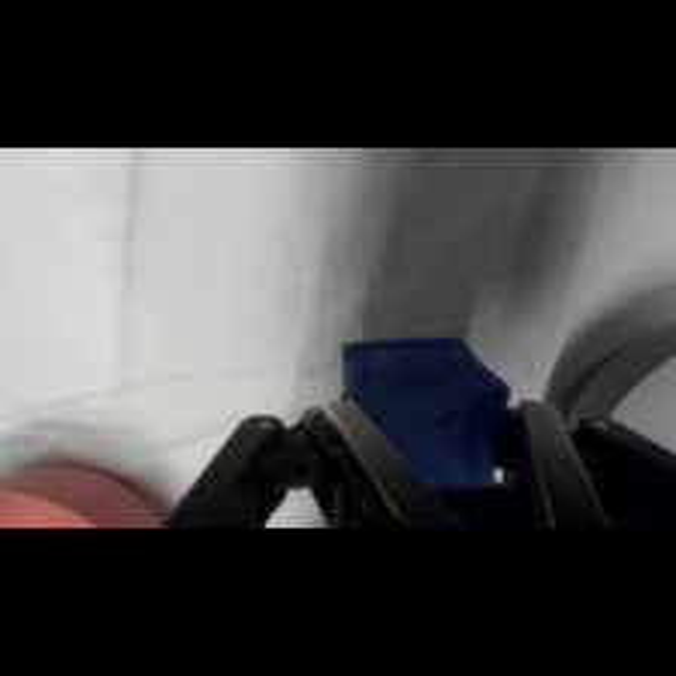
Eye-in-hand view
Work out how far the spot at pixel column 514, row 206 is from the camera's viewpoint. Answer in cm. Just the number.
21.1
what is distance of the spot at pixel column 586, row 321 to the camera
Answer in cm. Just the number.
22.3
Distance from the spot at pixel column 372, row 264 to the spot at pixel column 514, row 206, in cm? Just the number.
8.8
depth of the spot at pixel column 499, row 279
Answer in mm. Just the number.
221
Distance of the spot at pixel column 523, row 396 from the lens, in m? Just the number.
0.236
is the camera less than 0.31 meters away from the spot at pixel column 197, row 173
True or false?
True.
